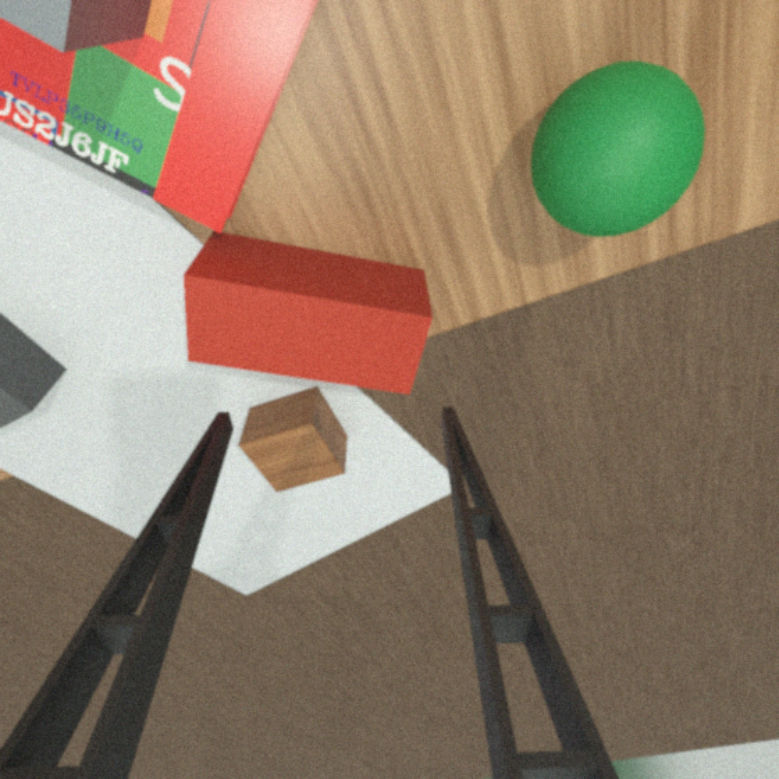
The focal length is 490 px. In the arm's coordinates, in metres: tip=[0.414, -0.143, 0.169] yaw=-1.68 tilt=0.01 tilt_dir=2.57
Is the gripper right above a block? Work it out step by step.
Block: at (305, 313)
Going straight down, the gripper lands at: (357, 201)
Offset right in the image ~ -0.020 m
Offset up in the image ~ -0.028 m
Image right, in the arm's axes = (cos(yaw), sin(yaw)) = (cos(-1.68), sin(-1.68)) = (-0.109, -0.994)
Image up, in the arm's axes = (-sin(yaw), cos(yaw)) = (0.994, -0.109)
Move = offset right * image right + offset up * image up = -0.020 * (-0.109, -0.994) + (-0.028) * (0.994, -0.109) = (-0.026, 0.023) m
Target = tip + move = (0.414, -0.143) + (-0.026, 0.023) = (0.388, -0.120) m
Distance to move = sqrt((-0.026)**2 + 0.023**2) = 0.035 m
Lined up (within 0.02 m)? 0.035 >= 0.02, so no
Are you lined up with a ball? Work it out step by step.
Ball: at (618, 149)
Going straight down, the gripper lands at: (357, 201)
Offset right in the image ~ 0.085 m
Offset up in the image ~ 0.032 m
Image right, in the arm's axes = (cos(yaw), sin(yaw)) = (cos(-1.68), sin(-1.68)) = (-0.109, -0.994)
Image up, in the arm's axes = (-sin(yaw), cos(yaw)) = (0.994, -0.109)
Move = offset right * image right + offset up * image up = 0.085 * (-0.109, -0.994) + 0.032 * (0.994, -0.109) = (0.023, -0.088) m
Target = tip + move = (0.414, -0.143) + (0.023, -0.088) = (0.437, -0.231) m
Distance to move = sqrt(0.023**2 + (-0.088)**2) = 0.091 m
Lined up (within 0.02 m)? 0.091 >= 0.02, so no
